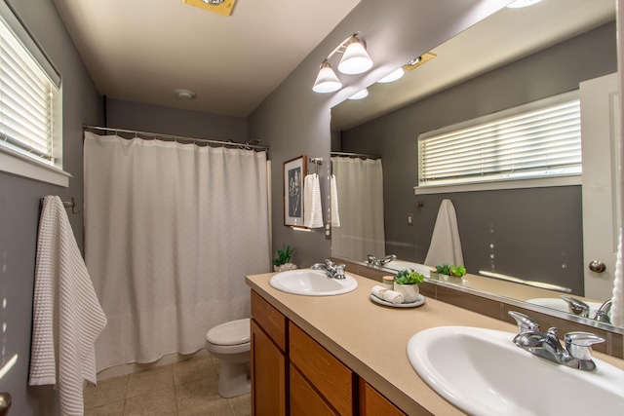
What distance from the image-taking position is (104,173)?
2.27 metres

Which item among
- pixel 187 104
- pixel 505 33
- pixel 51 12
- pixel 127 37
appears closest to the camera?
pixel 505 33

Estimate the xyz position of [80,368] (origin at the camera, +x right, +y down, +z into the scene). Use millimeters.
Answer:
(-1019, 708, 1267)

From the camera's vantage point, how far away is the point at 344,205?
1.77 meters

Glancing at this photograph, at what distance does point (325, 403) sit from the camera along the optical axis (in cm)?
90

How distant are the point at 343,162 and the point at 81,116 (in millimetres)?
1899

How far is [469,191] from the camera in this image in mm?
1124

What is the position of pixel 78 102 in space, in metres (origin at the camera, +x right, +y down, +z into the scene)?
(-1.60, -0.72, 1.97)

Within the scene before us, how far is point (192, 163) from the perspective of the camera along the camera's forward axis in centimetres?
256

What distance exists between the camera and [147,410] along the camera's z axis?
187 centimetres

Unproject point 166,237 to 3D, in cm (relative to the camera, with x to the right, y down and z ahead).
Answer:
(-124, 25, 245)

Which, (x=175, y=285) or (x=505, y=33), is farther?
(x=175, y=285)

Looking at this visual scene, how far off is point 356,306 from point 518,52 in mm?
1057

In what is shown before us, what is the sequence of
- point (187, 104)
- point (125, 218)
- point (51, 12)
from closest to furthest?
point (51, 12) → point (125, 218) → point (187, 104)

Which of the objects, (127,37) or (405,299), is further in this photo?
(127,37)

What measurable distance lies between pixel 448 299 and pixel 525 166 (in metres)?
0.56

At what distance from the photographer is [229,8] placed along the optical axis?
1629mm

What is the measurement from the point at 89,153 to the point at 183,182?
0.69 m

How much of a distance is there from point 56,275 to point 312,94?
5.84 ft

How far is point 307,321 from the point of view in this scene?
1.00 m

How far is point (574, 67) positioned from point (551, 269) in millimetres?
599

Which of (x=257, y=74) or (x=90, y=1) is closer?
(x=90, y=1)

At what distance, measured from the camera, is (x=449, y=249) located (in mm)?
1197
